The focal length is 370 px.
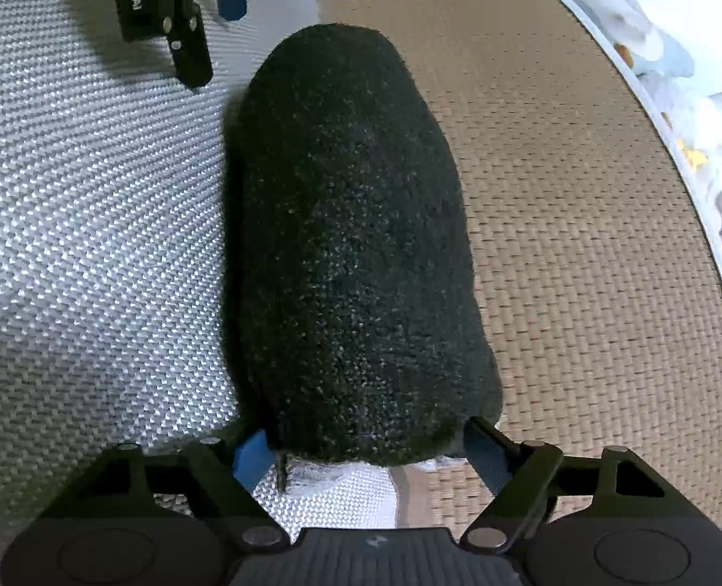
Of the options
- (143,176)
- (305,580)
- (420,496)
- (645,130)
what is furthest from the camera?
(645,130)

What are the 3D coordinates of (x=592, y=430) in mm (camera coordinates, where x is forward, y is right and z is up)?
(302, 220, -126)

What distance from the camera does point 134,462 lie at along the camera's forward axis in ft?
0.248

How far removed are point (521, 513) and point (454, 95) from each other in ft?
1.511

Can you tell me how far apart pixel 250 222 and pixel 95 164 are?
7.4 centimetres

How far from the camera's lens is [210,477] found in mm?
75

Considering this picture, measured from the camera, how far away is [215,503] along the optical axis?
6.4cm

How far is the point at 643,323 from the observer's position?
0.320 metres

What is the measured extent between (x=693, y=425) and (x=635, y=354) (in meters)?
0.119

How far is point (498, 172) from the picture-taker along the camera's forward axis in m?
0.383

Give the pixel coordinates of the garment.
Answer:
(353,241)

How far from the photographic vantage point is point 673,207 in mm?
342

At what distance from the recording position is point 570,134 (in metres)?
0.385

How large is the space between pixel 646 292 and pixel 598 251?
71 mm

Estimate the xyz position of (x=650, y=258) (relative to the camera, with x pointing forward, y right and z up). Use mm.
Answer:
(335, 315, 46)

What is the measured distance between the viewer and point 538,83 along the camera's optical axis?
0.410 metres

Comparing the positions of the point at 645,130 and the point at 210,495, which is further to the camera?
the point at 645,130

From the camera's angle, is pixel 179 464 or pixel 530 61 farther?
pixel 530 61
